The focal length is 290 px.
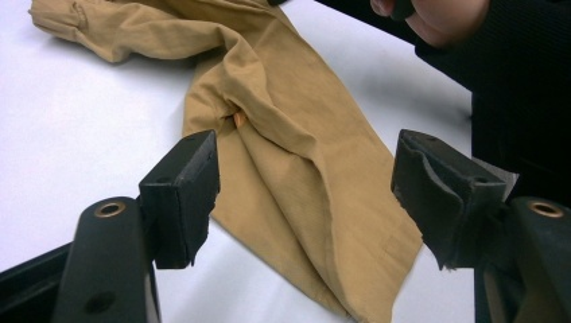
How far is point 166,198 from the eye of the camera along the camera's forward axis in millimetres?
72

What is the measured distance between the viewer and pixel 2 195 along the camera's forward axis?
174 millimetres

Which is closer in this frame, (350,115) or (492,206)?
(492,206)

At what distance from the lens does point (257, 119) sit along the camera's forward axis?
0.782ft

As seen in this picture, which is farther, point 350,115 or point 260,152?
point 350,115

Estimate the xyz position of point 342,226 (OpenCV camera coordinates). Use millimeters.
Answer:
(43, 48, 217)

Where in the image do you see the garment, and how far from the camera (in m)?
[290,155], 0.236 m

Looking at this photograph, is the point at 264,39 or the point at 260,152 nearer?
the point at 260,152

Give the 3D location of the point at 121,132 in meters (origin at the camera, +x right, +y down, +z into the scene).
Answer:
(-0.126, -0.022, 0.223)

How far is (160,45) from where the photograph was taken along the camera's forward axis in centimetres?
25.7

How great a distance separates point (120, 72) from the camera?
0.26 metres

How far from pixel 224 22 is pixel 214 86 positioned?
89mm

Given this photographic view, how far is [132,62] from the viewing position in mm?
276

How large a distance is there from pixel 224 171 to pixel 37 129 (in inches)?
5.31

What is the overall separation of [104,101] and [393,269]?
0.26 m

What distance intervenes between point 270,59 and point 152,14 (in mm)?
115

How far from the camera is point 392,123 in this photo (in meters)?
0.32

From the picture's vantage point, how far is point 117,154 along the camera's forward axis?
211 mm
